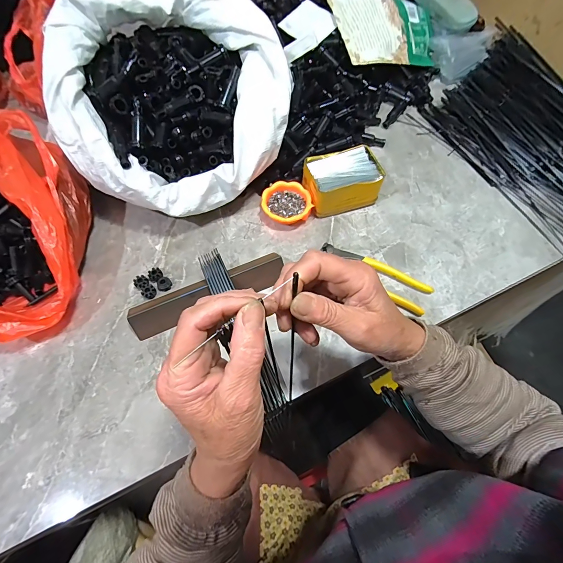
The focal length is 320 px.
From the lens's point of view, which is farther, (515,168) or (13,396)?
(515,168)

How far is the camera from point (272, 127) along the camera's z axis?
0.468 meters

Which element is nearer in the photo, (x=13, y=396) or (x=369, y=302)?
(x=369, y=302)

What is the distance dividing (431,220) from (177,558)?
0.527 metres

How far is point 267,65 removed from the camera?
46.4cm

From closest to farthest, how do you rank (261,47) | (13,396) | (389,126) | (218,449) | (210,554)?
(218,449) < (210,554) < (13,396) < (261,47) < (389,126)

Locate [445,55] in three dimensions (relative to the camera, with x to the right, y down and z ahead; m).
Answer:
(0.348, -0.480, 0.679)

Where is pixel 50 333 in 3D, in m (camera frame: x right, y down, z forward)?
(-0.311, 0.070, 0.430)

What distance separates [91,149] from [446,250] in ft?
1.696

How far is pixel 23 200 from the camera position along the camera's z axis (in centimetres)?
39.2

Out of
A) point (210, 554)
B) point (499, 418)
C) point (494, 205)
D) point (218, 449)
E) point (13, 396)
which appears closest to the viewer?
point (218, 449)

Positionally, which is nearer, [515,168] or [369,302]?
[369,302]

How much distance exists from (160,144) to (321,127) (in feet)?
0.899

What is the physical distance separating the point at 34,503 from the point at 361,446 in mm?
423

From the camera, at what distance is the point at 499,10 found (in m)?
0.683

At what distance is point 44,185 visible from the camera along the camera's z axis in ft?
1.391

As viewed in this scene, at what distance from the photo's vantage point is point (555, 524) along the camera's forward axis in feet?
0.637

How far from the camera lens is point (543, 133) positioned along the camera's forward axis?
0.565 metres

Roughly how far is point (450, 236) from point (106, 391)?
53.9cm

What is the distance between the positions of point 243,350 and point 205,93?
1.416 feet

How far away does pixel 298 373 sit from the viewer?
1.333 ft

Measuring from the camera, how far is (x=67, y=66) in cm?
41.6

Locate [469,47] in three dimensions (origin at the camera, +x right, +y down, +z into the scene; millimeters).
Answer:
(430, -535, 731)
